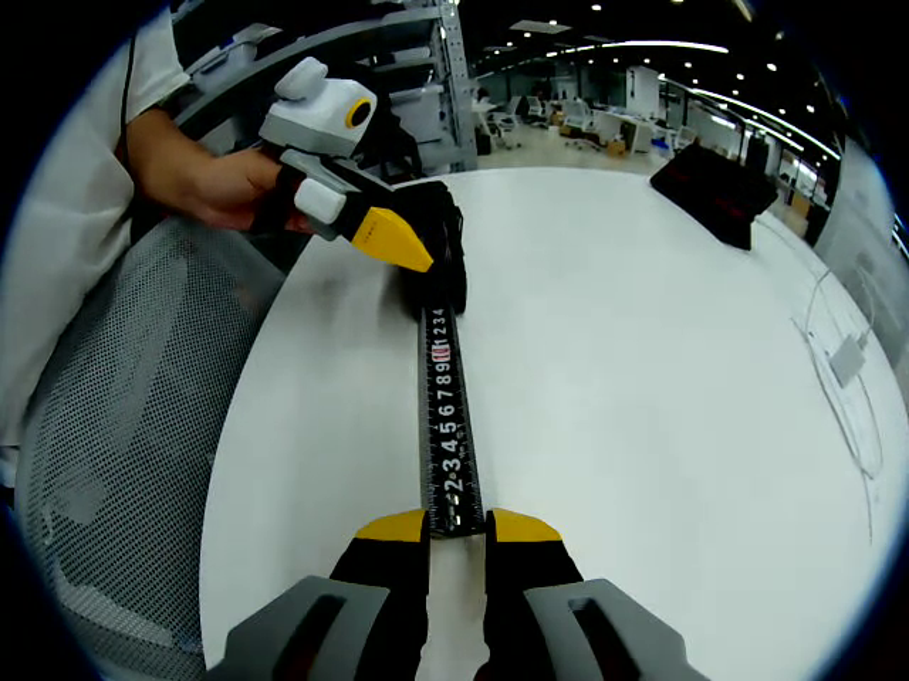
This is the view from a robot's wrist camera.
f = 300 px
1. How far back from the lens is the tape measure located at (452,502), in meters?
0.116 m
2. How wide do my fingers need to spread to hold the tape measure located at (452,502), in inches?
0.9 in
